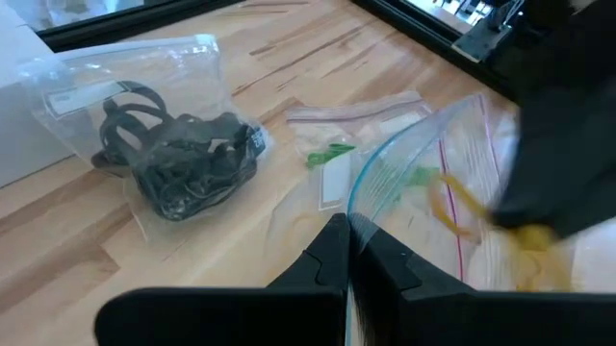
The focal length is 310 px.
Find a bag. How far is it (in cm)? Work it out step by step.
Pixel: (129, 97)
Endpoints: (106, 45), (202, 214)
Size in pixels = sqrt((202 - 106)^2 + (214 - 45)^2) = 194 px
True size ≈ 14.9 cm
Depth = focal length * true size / size in pixels = 310 * 14.9 / 194 = 23.8 cm
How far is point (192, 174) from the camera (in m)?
0.226
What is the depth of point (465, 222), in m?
0.320
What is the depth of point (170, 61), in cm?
26.9
